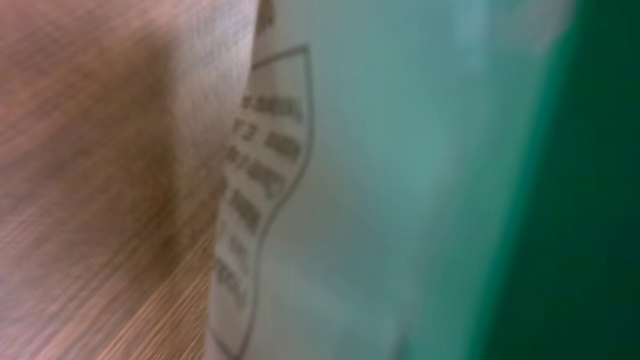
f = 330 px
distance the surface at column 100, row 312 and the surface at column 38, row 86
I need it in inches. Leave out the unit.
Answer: 3.8
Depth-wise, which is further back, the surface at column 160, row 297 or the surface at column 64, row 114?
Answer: surface at column 160, row 297
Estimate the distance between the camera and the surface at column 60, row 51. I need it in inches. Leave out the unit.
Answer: 4.9
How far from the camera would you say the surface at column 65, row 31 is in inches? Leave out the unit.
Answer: 5.0
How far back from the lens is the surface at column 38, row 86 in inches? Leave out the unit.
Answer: 4.8
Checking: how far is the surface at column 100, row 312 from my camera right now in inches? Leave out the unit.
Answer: 5.6
